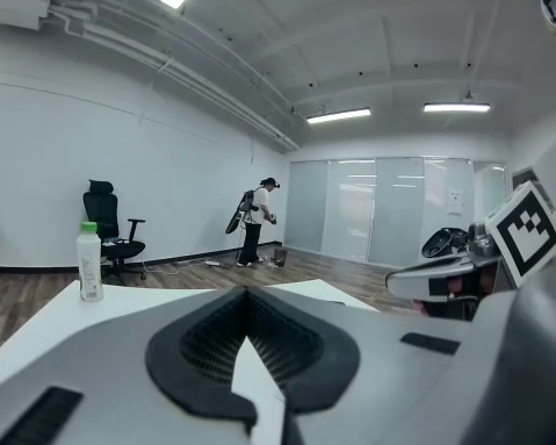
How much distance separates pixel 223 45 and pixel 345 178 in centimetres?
382.6

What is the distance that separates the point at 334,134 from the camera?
4.38 meters

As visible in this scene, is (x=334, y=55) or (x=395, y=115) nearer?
(x=334, y=55)

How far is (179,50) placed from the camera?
169.4 centimetres

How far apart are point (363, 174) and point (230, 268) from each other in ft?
12.16

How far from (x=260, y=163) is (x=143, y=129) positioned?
111.40 inches

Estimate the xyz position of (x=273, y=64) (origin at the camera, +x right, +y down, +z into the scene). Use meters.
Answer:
(0.037, -3.120, 2.711)

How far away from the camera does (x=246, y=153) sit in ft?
12.28

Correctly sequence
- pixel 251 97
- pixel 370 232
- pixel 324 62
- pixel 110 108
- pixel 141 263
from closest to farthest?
1. pixel 110 108
2. pixel 141 263
3. pixel 324 62
4. pixel 251 97
5. pixel 370 232

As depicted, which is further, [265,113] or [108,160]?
[265,113]

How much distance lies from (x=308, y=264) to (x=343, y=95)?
12.815 ft

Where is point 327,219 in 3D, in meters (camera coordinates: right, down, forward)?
(1.299, -0.080, 4.584)

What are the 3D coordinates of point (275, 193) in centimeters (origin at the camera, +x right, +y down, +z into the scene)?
(-5.5, -80.1, 481.1)

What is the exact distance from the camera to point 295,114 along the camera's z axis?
415.0cm

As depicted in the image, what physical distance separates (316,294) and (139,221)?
2189 mm

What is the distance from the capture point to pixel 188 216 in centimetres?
272.4

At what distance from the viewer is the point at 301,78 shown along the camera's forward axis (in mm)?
3109

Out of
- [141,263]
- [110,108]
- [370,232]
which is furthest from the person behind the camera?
[370,232]

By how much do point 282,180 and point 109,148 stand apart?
4.28m

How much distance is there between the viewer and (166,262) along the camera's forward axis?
8.095ft

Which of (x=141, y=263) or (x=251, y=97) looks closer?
(x=141, y=263)

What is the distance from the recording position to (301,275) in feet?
10.07

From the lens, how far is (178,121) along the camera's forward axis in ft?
7.32
